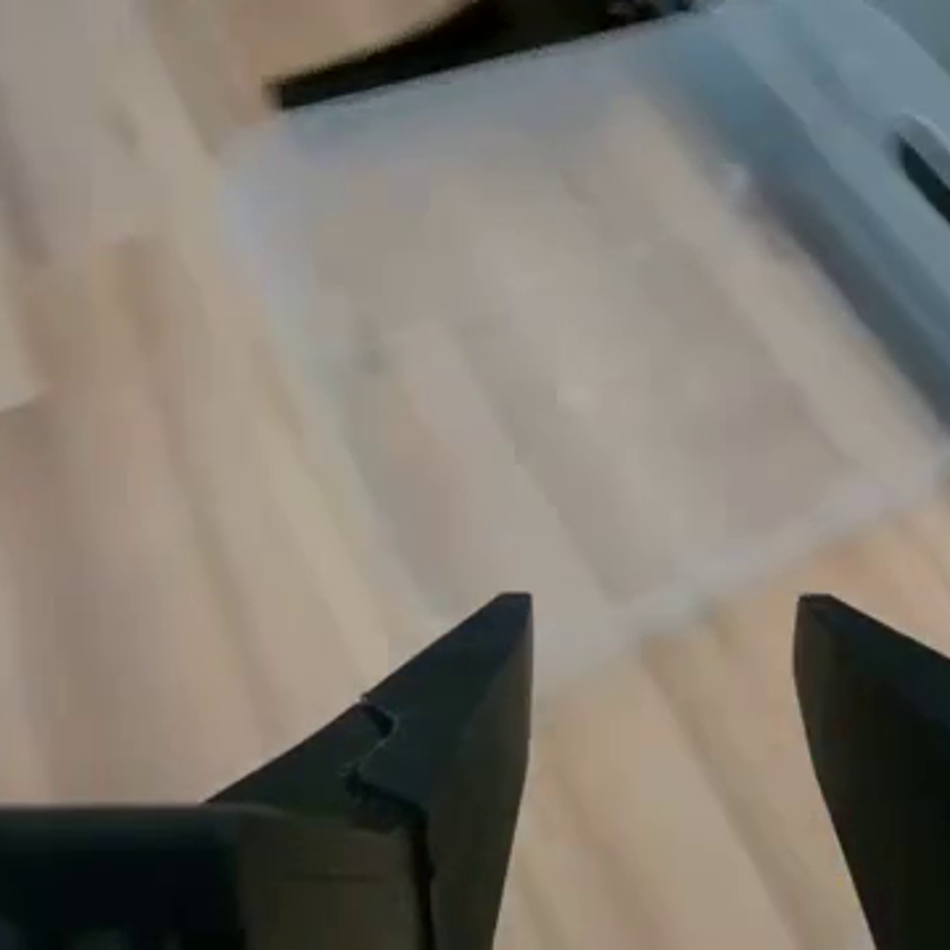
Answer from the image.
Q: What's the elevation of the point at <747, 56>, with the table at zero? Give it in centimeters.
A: 6.9 cm
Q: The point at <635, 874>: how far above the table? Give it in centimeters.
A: 0.0 cm
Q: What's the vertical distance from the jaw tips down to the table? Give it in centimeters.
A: 12.3 cm
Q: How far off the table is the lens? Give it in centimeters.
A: 22.6 cm
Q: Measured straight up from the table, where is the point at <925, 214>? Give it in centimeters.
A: 5.0 cm
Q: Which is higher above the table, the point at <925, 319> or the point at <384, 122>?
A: the point at <384, 122>
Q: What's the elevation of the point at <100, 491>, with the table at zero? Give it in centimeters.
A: 0.0 cm
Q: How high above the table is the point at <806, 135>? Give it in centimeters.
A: 3.7 cm
